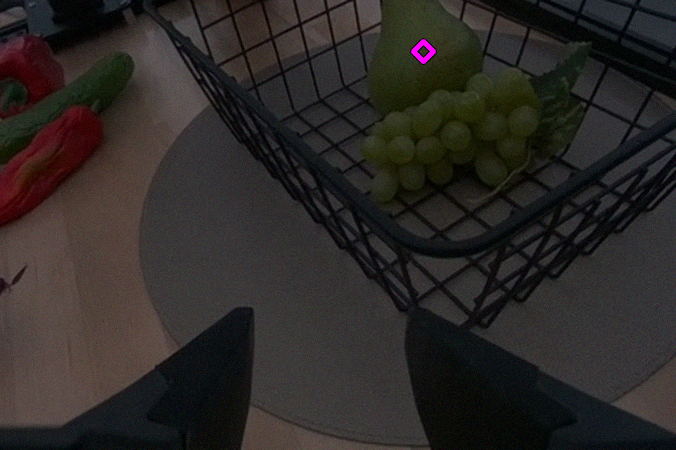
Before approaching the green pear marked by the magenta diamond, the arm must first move 6.6 cm right and 6.9 cm up.
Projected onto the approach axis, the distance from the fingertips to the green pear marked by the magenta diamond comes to 21.2 cm.
